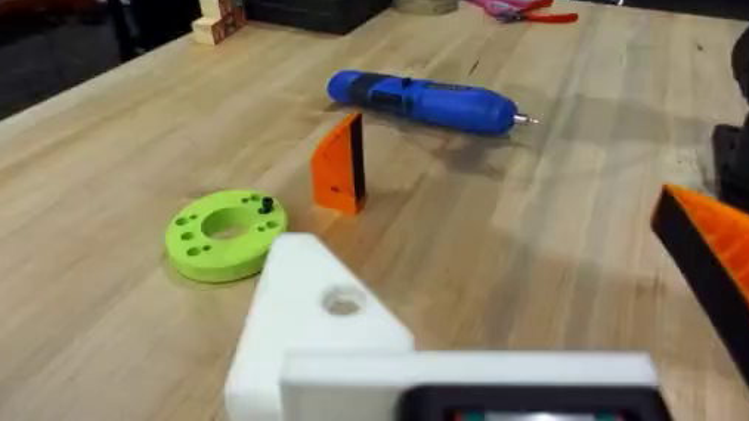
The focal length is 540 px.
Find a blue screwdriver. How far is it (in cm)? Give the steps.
Position in the image: (470, 110)
Edges: (329, 88), (532, 118)
Size in the image = sqrt((532 - 329)^2 + (118 - 88)^2) = 205 px
Real size ≈ 21.8 cm
Distance = focal length * real size / size in the image = 540 * 21.8 / 205 = 57.4 cm
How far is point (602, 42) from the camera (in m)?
0.767
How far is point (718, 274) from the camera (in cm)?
18.5
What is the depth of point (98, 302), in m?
0.364
